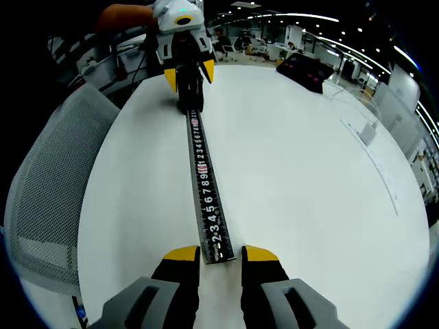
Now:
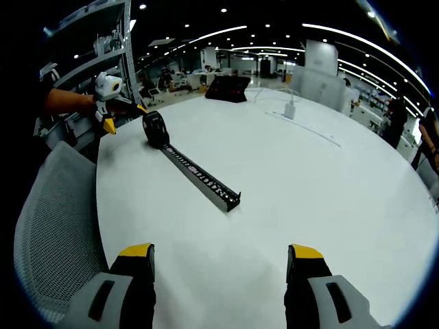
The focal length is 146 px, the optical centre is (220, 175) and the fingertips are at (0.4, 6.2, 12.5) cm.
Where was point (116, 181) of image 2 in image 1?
[124, 144]
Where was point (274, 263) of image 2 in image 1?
out of view
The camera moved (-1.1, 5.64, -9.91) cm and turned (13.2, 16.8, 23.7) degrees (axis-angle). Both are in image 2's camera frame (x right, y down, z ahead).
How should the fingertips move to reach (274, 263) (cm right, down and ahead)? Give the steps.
Same point in image 1: out of view, so can't triangulate
Depth ~ 13.8 cm
Right of the camera ~ 6.2 cm
Down from the camera ~ 10.3 cm
Offset = (right, down, depth) - fingertips = (6.2, 10.3, 13.8) - (0.4, 6.2, 12.5) = (5.8, 4.1, 1.3) cm
Would the fingertips close on that exact spot? no
